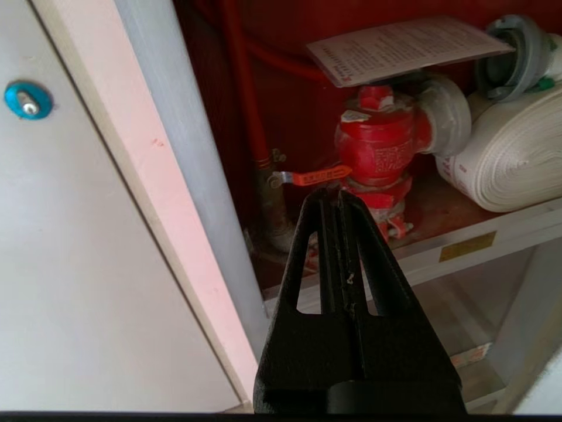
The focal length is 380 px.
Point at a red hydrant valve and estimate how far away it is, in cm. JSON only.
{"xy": [379, 143], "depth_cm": 46.0}
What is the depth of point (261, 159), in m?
0.477
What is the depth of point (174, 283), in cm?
76.4
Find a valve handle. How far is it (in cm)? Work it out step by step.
Location: (317, 175)
Edges: (268, 181), (349, 172)
Apparent size = sqrt((349 - 268)^2 + (181 - 172)^2) = 81 px
Physical size: about 10.3 cm
Distance from the camera = focal length * physical size / apparent size = 380 * 10.3 / 81 = 48.3 cm
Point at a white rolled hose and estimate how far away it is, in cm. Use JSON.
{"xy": [551, 138], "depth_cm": 54.4}
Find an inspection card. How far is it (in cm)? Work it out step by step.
Location: (405, 49)
Edges: (319, 67), (482, 30)
Apparent size = sqrt((482 - 319)^2 + (67 - 30)^2) = 167 px
Physical size: about 19.6 cm
Distance from the camera = focal length * physical size / apparent size = 380 * 19.6 / 167 = 44.6 cm
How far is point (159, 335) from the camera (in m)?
0.845
